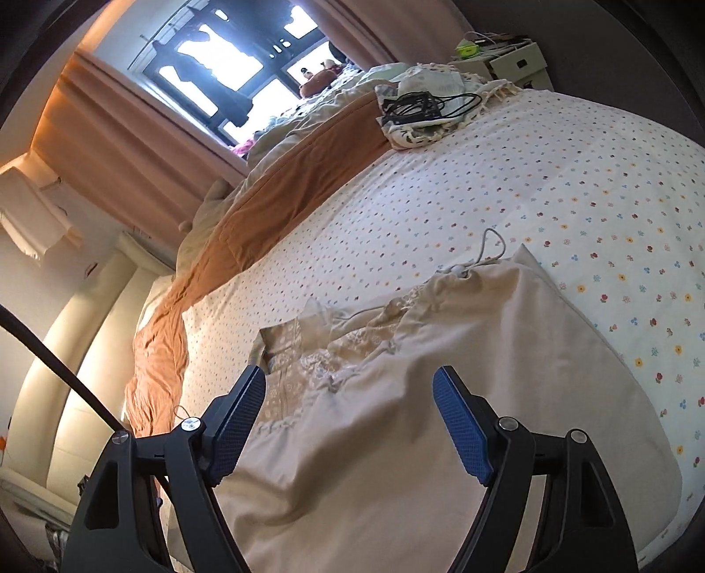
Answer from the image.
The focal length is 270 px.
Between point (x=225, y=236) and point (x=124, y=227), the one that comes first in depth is point (x=225, y=236).
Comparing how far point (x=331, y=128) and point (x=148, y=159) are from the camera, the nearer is point (x=331, y=128).
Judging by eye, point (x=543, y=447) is 61 mm from the camera.
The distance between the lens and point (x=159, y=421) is 604 mm.
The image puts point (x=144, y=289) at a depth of 1212 mm.
